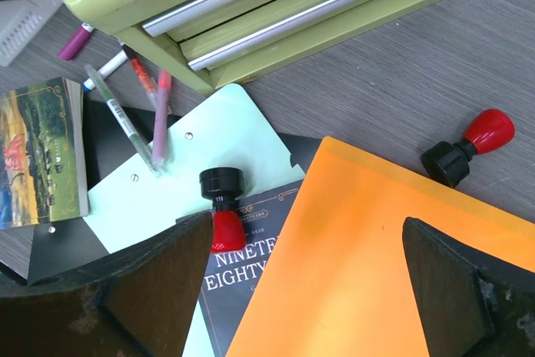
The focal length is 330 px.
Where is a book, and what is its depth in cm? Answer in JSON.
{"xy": [34, 165], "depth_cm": 34.7}
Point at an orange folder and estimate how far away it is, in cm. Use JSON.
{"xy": [330, 318], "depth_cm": 29.7}
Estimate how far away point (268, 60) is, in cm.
32.6
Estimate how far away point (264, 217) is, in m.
0.317
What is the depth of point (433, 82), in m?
0.325
